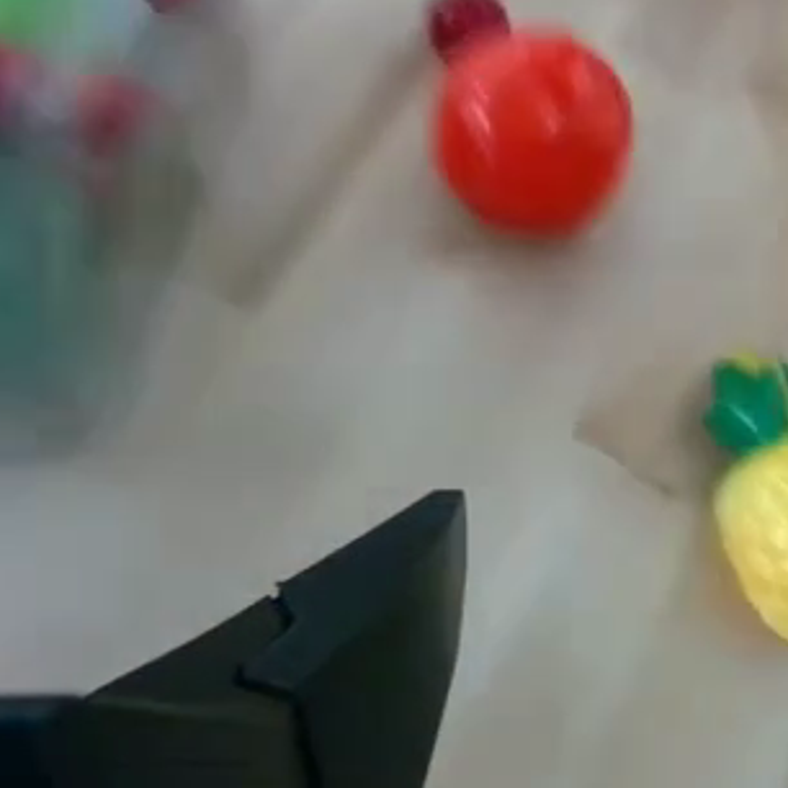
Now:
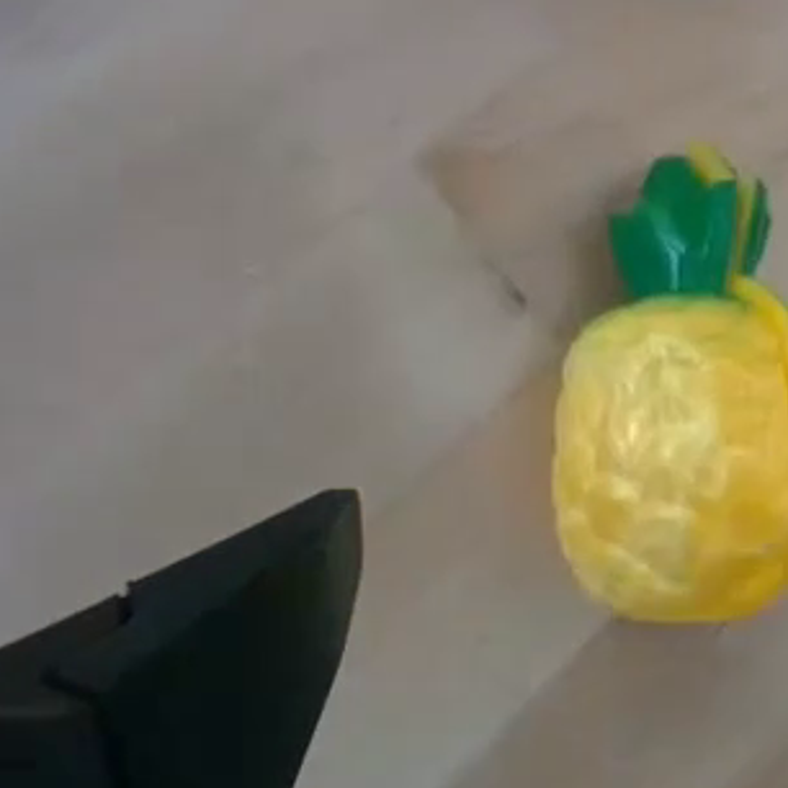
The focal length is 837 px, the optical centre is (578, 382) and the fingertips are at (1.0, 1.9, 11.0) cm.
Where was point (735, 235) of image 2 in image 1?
[783, 395]
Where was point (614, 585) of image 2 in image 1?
out of view
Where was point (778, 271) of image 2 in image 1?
out of view
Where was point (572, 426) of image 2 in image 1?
[743, 547]
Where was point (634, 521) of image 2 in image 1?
out of view
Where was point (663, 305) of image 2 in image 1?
[760, 452]
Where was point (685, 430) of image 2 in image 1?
out of view
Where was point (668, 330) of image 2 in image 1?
[773, 465]
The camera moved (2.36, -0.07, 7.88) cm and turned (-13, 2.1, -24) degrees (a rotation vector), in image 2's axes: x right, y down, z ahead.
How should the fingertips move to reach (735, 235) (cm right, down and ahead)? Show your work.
In image 1: (783, 395)
Lens distortion: small
Corrected for the turn = (783, 395) rotated by (13, -2.1, 24) degrees = (770, 286)
Parallax in y = 286 - 235 = 51 px
Pixels from centre = 286 - 382 = -96 px
Depth = (focal length * move down - pixels from centre * move ahead) / parallax = (837 * (-0.07) - (-96) * 7.88) / 51 = (-58.59 - (-756.48)) / 51 = 697.89 / 51 = 13.7 cm
Right of the camera = (x - centre x) * depth / focal length = (735 - 578) * 13.7 / 837 = 2.6 cm
Down from the camera = (y - centre y) * depth / focal length = (235 - 382) * 13.7 / 837 = -2.4 cm
From the fingertips = (right, down, depth) - fingertips = (2.6, -2.4, 13.7) - (1.0, 1.9, 11.0) = (1.6, -4.3, 2.7) cm
If I closed now, would that point be between the fingertips? no
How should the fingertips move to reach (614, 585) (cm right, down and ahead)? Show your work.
In image 1: out of view, so can't triangulate
Estimated depth: about 12.5 cm
Right of the camera = (x - centre x) * depth / focal length = (614 - 578) * 12.5 / 837 = 0.5 cm
Down from the camera = (y - centre y) * depth / focal length = (585 - 382) * 12.5 / 837 = 3.0 cm
From the fingertips = (right, down, depth) - fingertips = (0.5, 3.0, 12.5) - (1.0, 1.9, 11.0) = (-0.5, 1.1, 1.5) cm
If I closed now, would that point be between the fingertips? maybe
